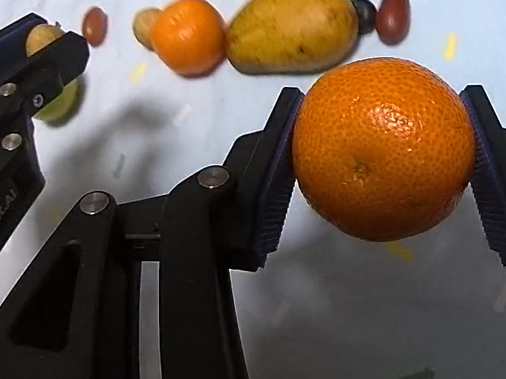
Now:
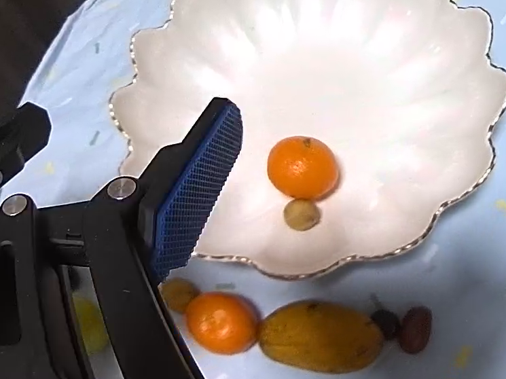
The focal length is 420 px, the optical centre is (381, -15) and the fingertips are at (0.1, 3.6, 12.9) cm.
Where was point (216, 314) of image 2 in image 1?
[180, 10]
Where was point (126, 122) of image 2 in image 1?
out of view
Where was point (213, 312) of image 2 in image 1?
[177, 8]
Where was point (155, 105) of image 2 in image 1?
out of view
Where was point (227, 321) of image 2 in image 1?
[190, 20]
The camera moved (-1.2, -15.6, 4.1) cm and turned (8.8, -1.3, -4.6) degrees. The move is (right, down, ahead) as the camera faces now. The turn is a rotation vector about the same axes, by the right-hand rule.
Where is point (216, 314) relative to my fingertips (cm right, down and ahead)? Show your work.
Match in image 1: (180, 10)
Lens distortion: too large to triangulate
Depth by eye ≈ 17.7 cm
Right of the camera ≈ -9.8 cm
Down from the camera ≈ 19.5 cm
Offset = (right, down, depth) - fingertips = (-9.8, 19.5, 17.7) - (0.1, 3.6, 12.9) = (-9.9, 15.9, 4.8) cm
Would the fingertips close on that exact spot? no
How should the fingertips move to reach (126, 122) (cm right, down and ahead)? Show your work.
Match in image 1: out of view, so can't triangulate
Depth by eye ≈ 24.9 cm
Right of the camera ≈ -18.3 cm
Down from the camera ≈ 9.8 cm
Offset = (right, down, depth) - fingertips = (-18.3, 9.8, 24.9) - (0.1, 3.6, 12.9) = (-18.4, 6.2, 12.0) cm
Would the fingertips close on that exact spot? no
